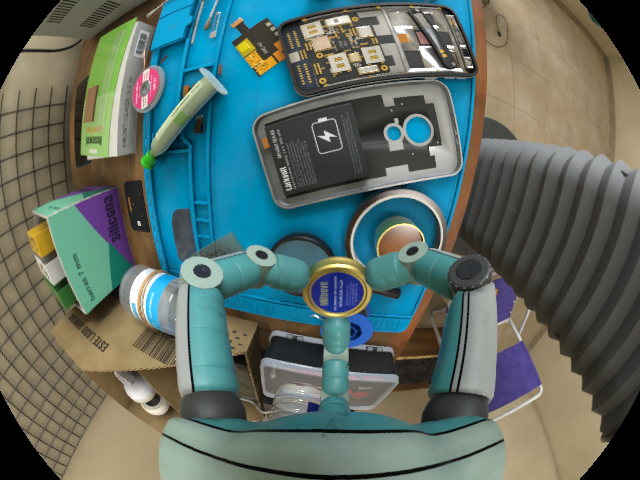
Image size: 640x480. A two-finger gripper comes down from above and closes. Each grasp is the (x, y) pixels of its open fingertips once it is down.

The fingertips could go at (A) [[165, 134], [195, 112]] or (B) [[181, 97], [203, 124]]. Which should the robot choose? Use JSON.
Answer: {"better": "B", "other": "too_narrow"}

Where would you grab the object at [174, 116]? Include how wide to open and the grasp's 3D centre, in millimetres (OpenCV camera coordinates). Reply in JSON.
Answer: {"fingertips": [[171, 109], [188, 140]], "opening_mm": 38, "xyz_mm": [-121, -99, 136]}

